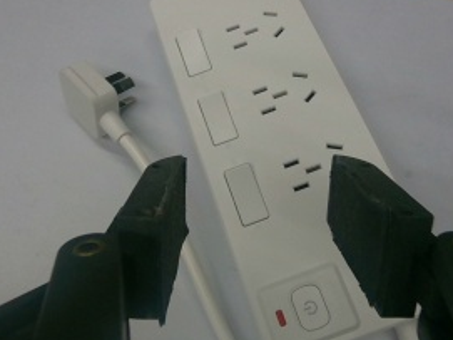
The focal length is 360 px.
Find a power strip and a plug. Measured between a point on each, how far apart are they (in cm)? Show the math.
Power strip: at (273, 114), depth ≈ 18.9 cm
Plug: at (91, 91), depth ≈ 19.5 cm
Difference in the image plane ≈ 9.8 cm
Depth difference = 19.5 − 18.9 = 0.6 cm
Straight-line distance = √(difference in the image plane² + depth difference²) = √(9.8² + 0.6²) = 9.8 cm
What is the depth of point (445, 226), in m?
0.186
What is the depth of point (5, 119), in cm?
23.8
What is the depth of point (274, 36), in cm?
20.5
